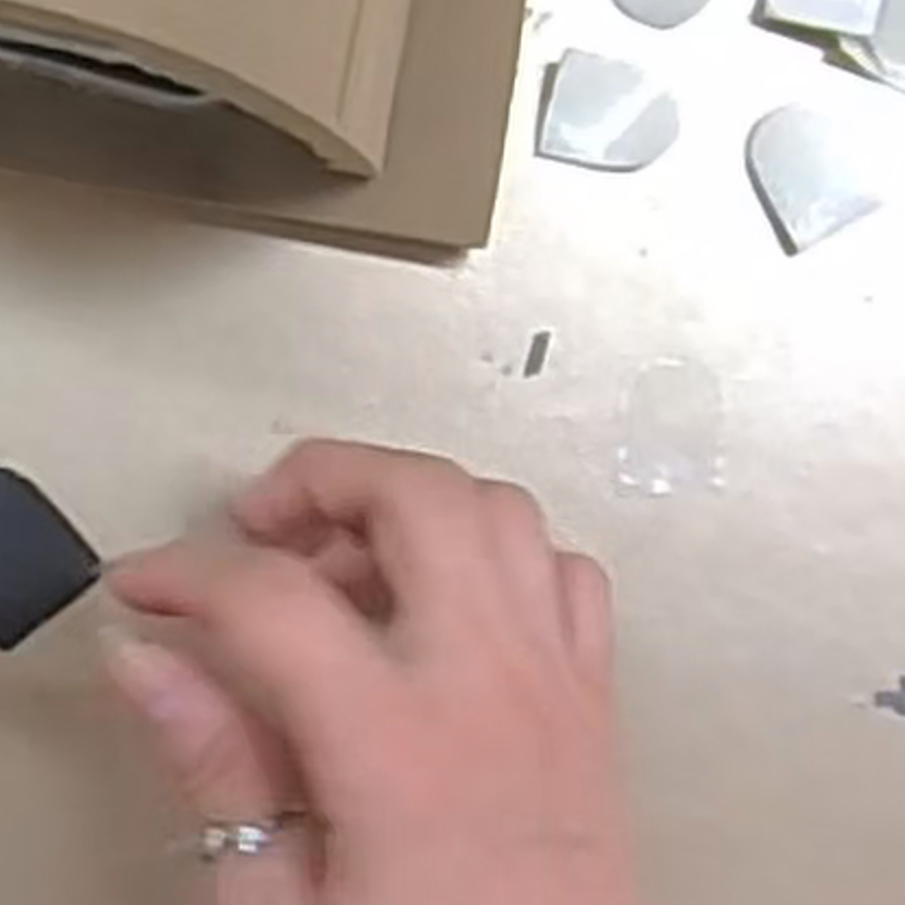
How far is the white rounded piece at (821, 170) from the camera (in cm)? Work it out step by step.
Endpoints: (774, 109), (844, 232)
Actual size ≈ 3.1 cm
Size in the image = √((844 - 774)² + (232 - 109)²) = 142 px
Focal length ≈ 1560 px
Depth = focal length × actual size / size in the image = 1560 × 3.1 / 142 = 34.1 cm
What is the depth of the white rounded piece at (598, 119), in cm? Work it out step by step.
Endpoints: (536, 116), (679, 115)
Actual size ≈ 3.1 cm
Size in the image = √((679 - 536)² + (116 - 115)²) = 143 px
Depth = focal length × actual size / size in the image = 1560 × 3.1 / 143 = 33.8 cm
